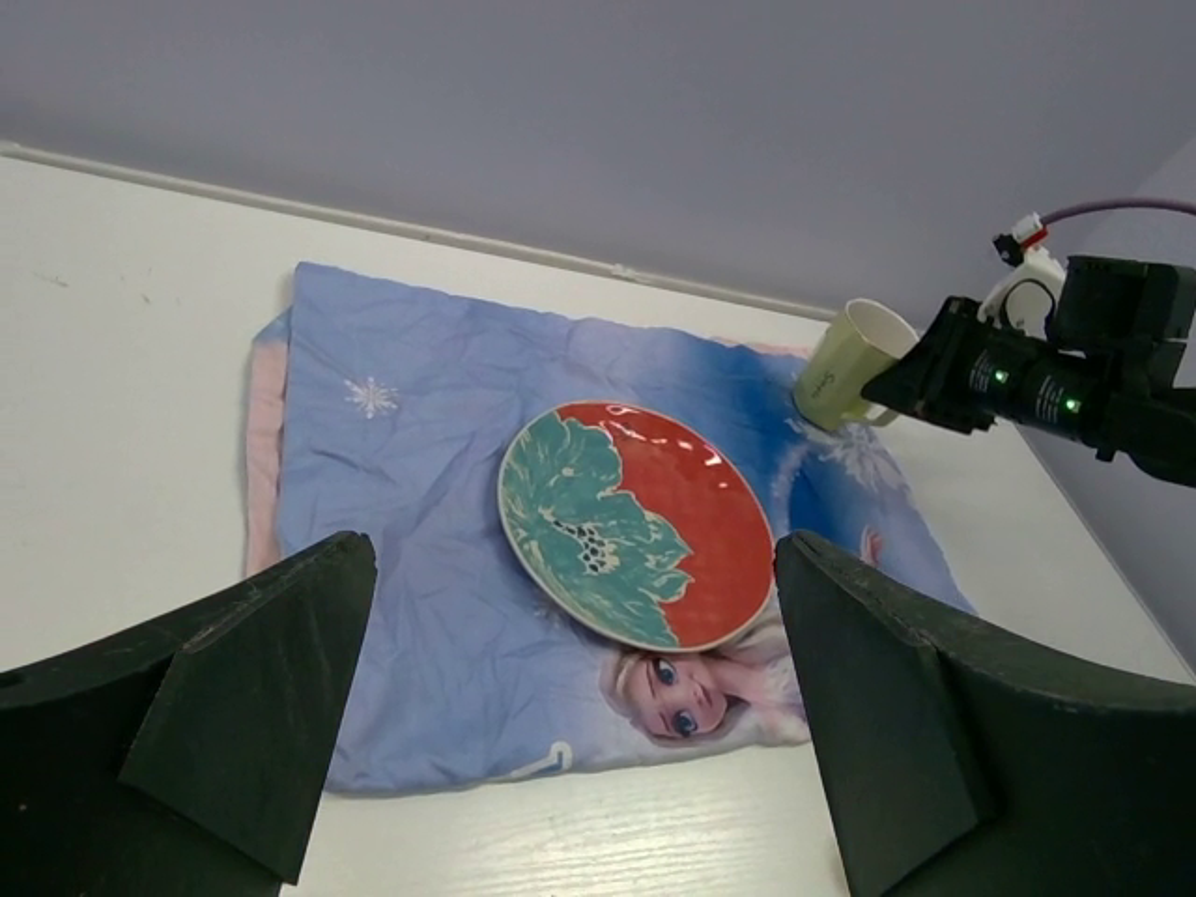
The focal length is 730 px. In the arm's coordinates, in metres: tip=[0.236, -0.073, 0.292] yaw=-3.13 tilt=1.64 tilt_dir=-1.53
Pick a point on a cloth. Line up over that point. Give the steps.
Cloth: pixel (393, 391)
Spot straight below the gripper: (376, 877)
Offset right in the image ≈ -0.053 m, ignoring height (the point only appears right of the landing spot because of the viewpoint)
Offset up in the image ≈ 0.312 m
Image right, in the arm's axes = (cos(yaw), sin(yaw)) = (cos(-3.13), sin(-3.13)) = (-1.000, -0.012)
Image up, in the arm's axes = (-sin(yaw), cos(yaw)) = (0.012, -1.000)
Move = offset right × image right + offset up × image up = -0.053 × (-1.000, -0.012) + 0.312 × (0.012, -1.000) = (0.057, -0.311) m
New position = tip + move = (0.236, -0.073) + (0.057, -0.311) = (0.293, -0.384) m
Length of the move = √(0.057² + (-0.311)²) = 0.316 m
Lined up before the move (within 0.02 m)? 0.316 ≥ 0.02, so no
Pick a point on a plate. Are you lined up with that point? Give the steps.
Plate: pixel (632, 522)
Spot straight below the gripper: (376, 877)
Offset right in the image ≈ 0.135 m
Offset up in the image ≈ 0.244 m
Image right, in the arm's axes = (cos(yaw), sin(yaw)) = (cos(-3.13), sin(-3.13)) = (-1.000, -0.012)
Image up, in the arm's axes = (-sin(yaw), cos(yaw)) = (0.012, -1.000)
Move = offset right × image right + offset up × image up = 0.135 × (-1.000, -0.012) + 0.244 × (0.012, -1.000) = (-0.132, -0.246) m
New position = tip + move = (0.236, -0.073) + (-0.132, -0.246) = (0.104, -0.319) m
Length of the move = √((-0.132)² + (-0.246)²) = 0.279 m
Lined up (within 0.02 m)? 0.279 ≥ 0.02, so no
